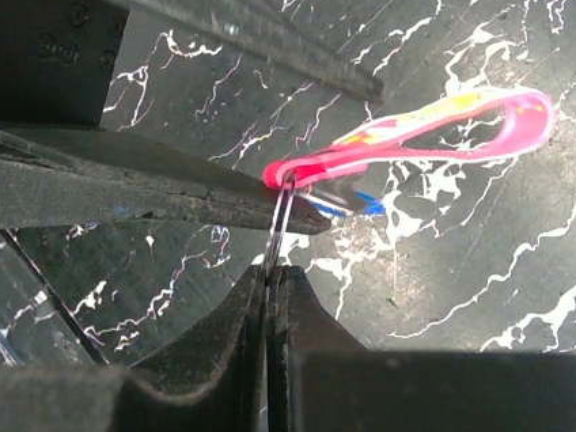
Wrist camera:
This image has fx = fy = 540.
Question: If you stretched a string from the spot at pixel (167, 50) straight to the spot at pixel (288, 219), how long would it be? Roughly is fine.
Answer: about 26 cm

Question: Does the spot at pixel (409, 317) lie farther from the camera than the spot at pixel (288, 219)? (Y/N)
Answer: Y

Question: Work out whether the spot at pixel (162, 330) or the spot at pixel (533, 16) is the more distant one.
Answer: the spot at pixel (162, 330)

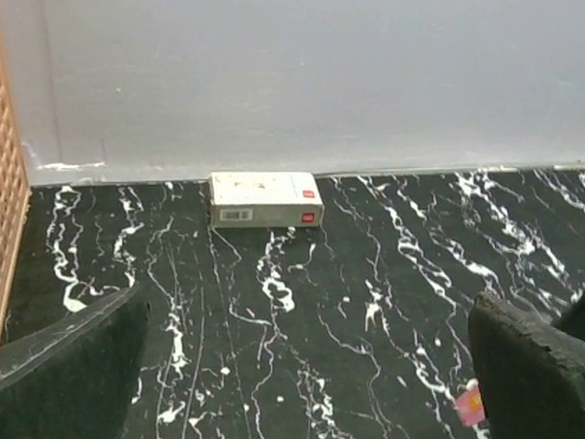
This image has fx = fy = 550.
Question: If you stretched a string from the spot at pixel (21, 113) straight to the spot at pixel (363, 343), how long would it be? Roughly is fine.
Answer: about 41 cm

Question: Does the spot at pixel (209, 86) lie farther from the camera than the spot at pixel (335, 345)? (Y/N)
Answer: Y

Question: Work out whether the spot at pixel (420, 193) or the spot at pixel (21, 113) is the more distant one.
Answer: the spot at pixel (420, 193)

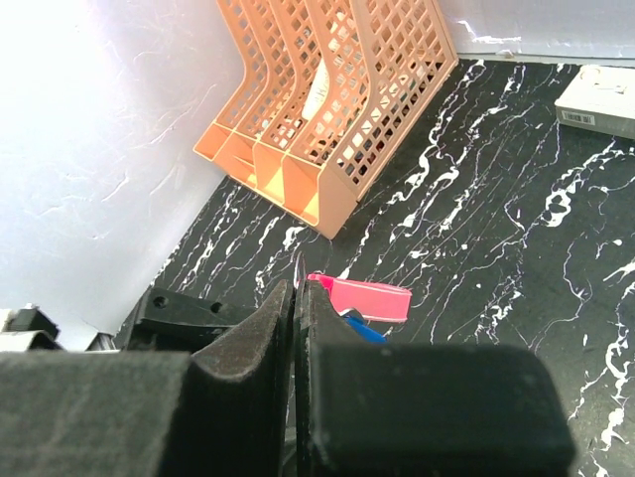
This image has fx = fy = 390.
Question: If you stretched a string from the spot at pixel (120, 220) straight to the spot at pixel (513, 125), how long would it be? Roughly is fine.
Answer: about 65 cm

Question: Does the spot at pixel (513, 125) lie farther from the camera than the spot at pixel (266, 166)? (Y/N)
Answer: N

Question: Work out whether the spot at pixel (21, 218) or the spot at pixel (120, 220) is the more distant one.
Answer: the spot at pixel (120, 220)

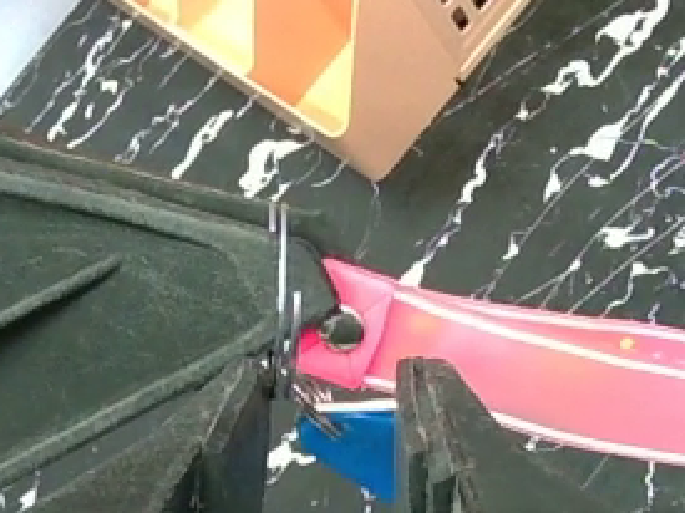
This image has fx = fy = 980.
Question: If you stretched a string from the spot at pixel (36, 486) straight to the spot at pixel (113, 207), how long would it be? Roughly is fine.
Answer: about 40 cm

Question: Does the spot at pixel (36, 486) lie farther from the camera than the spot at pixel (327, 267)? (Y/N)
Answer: Y

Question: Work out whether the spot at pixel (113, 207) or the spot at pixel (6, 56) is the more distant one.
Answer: the spot at pixel (6, 56)

